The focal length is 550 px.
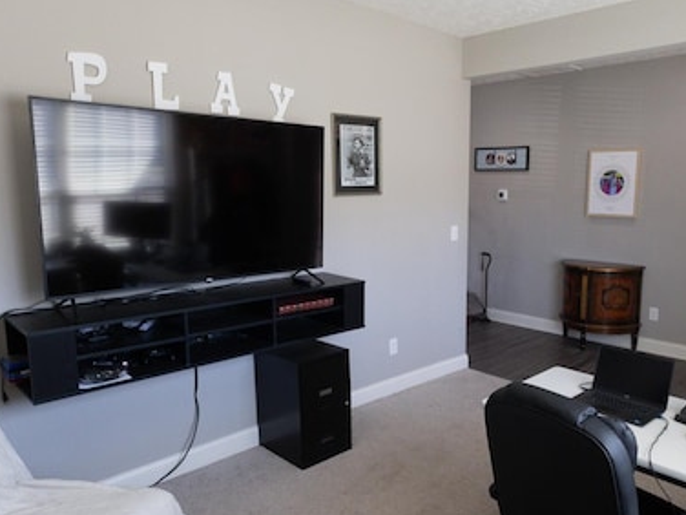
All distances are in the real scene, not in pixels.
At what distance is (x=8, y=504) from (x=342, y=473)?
1502 mm

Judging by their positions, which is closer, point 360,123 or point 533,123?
point 360,123

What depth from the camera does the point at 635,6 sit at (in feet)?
10.4

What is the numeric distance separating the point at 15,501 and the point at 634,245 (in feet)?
15.4

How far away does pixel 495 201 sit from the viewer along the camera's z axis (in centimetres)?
580

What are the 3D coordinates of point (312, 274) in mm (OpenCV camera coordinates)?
(-162, 107, 3343)

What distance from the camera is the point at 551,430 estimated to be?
1340 mm

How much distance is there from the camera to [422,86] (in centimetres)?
394

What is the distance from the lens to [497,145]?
5.71 metres

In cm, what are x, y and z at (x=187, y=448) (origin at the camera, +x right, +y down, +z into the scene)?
(-82, 104, 309)

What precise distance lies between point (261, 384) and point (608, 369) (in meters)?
1.95

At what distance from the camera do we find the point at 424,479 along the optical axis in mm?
2856

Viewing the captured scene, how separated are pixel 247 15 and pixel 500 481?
2659mm

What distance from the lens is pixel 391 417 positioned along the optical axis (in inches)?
143

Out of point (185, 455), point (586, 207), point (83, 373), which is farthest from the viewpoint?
point (586, 207)

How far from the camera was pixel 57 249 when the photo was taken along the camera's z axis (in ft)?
7.89

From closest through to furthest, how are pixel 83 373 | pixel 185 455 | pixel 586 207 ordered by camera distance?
1. pixel 83 373
2. pixel 185 455
3. pixel 586 207

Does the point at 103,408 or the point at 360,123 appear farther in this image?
the point at 360,123

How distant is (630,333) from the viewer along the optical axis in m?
4.62

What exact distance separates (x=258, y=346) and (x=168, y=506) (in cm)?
99

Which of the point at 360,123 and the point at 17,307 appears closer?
the point at 17,307

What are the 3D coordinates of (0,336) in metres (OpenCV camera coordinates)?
(-1.41, 0.34, 2.51)

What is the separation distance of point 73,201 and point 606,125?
430 cm
